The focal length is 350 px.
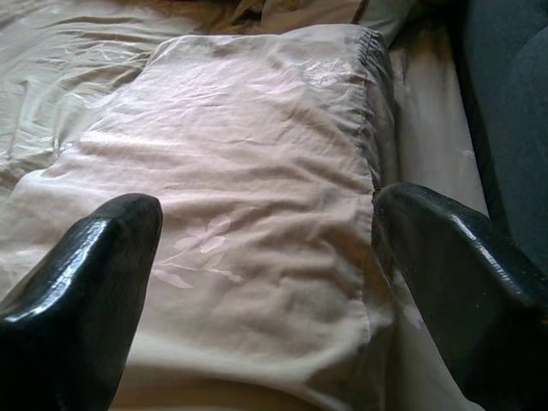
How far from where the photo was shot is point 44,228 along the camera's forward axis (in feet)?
0.990

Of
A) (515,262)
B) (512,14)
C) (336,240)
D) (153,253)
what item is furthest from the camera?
(512,14)

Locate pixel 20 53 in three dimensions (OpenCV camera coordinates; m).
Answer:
(-0.571, -0.337, 0.779)

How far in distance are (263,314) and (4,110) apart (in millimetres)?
691

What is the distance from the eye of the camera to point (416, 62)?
64.1 centimetres

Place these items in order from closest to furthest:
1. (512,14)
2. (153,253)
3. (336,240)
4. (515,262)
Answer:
1. (515,262)
2. (153,253)
3. (336,240)
4. (512,14)

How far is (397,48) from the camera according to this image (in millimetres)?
662

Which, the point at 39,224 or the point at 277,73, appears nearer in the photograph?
the point at 39,224

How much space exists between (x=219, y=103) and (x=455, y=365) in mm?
380

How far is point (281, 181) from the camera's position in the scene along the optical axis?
0.297 m

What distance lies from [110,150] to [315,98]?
0.758 ft

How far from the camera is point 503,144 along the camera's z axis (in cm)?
40.0

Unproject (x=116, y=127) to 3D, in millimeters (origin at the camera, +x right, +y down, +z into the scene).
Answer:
(-185, -89, 408)

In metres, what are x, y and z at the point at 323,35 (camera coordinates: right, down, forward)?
(0.073, -0.232, 0.477)

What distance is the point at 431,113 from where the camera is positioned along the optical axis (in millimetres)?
553

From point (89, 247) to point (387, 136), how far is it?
372mm

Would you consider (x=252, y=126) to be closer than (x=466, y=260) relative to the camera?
No

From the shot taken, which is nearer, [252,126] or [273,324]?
[273,324]

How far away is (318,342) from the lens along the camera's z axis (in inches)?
8.11

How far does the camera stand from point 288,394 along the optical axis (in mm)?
187

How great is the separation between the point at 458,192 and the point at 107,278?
48.0 cm

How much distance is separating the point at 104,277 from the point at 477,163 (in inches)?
21.03

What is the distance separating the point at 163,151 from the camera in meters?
0.356
